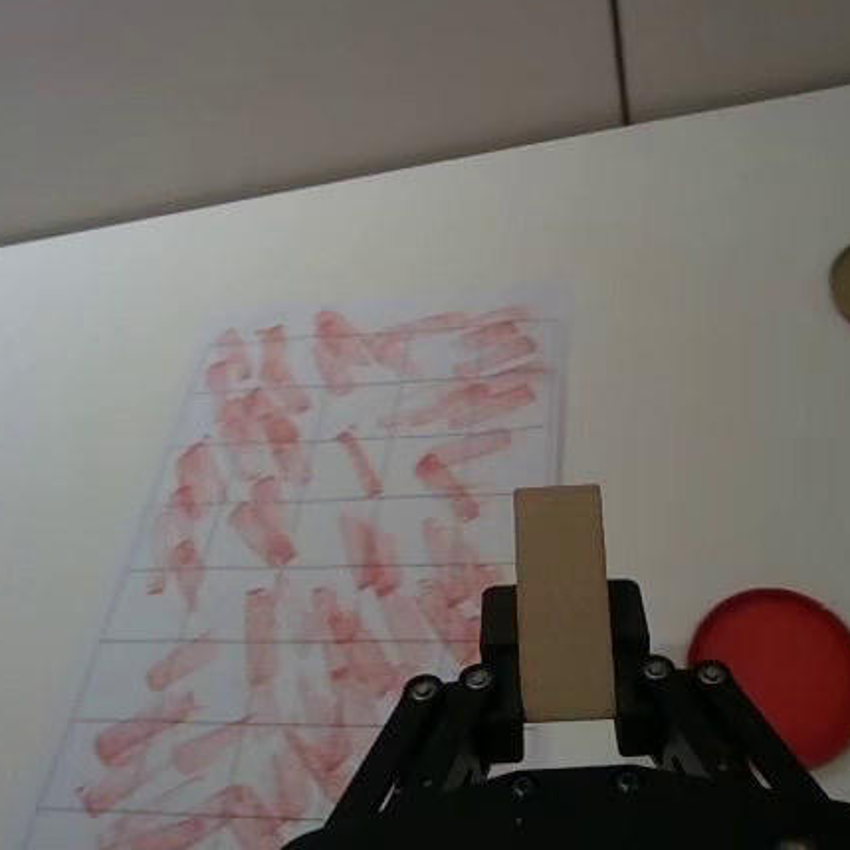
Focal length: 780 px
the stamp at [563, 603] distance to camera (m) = 0.156
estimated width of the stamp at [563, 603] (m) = 0.018
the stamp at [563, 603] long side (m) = 0.047
